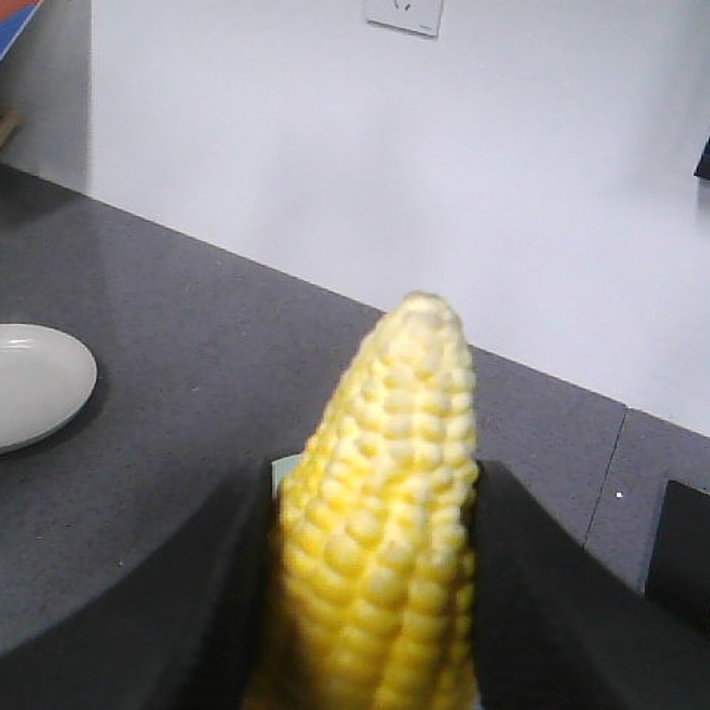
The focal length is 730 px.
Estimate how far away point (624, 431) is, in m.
0.84
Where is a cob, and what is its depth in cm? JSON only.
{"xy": [367, 614], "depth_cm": 10.1}
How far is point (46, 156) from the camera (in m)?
1.15
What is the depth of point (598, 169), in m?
0.78
